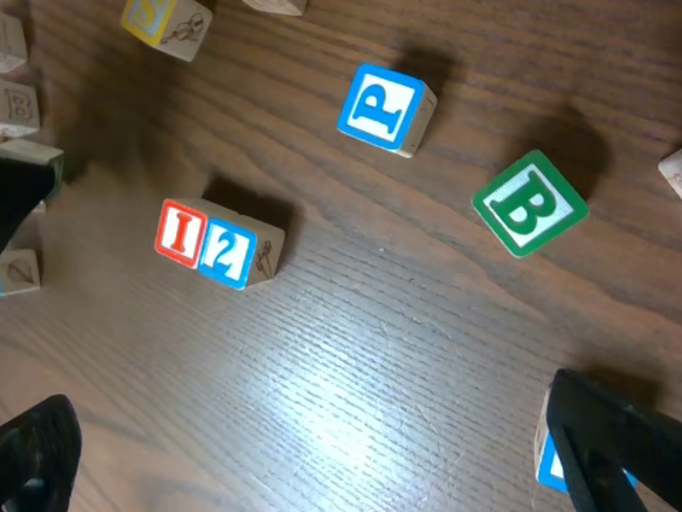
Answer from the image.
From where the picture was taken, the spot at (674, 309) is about 0.19 m away.
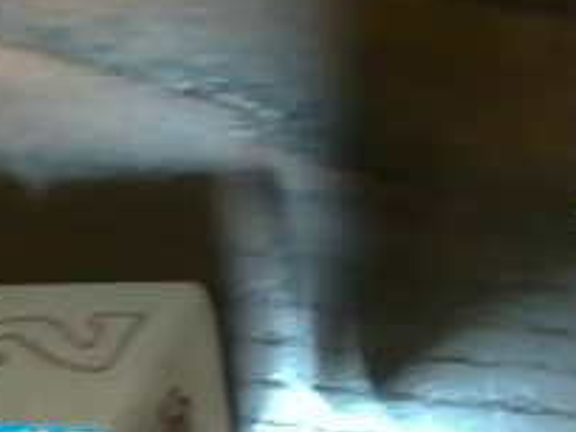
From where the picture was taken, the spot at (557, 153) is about 0.09 m away.
